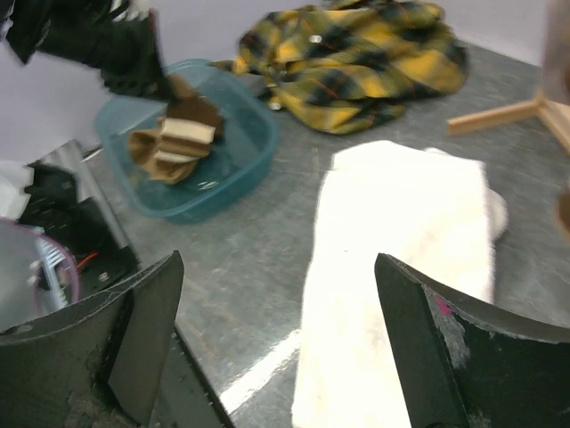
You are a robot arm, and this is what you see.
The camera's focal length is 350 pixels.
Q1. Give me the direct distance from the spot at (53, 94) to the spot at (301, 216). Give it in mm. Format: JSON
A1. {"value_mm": 569}

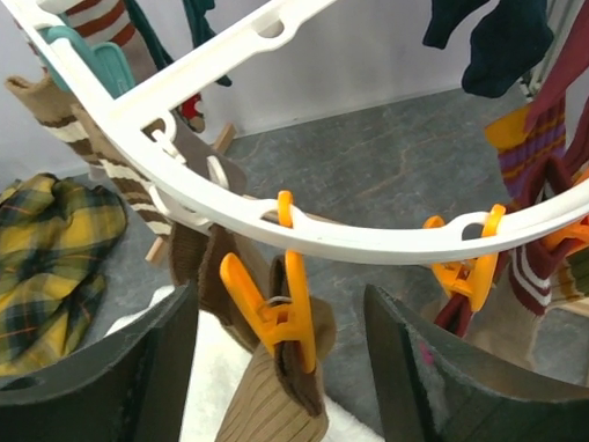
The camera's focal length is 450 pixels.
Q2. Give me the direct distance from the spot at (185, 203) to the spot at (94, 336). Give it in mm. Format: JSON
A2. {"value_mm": 597}

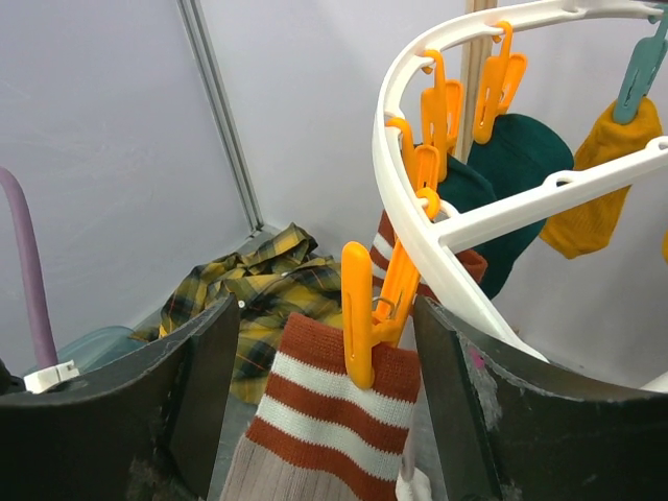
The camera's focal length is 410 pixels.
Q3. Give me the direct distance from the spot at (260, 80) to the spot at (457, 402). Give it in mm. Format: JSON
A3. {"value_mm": 794}

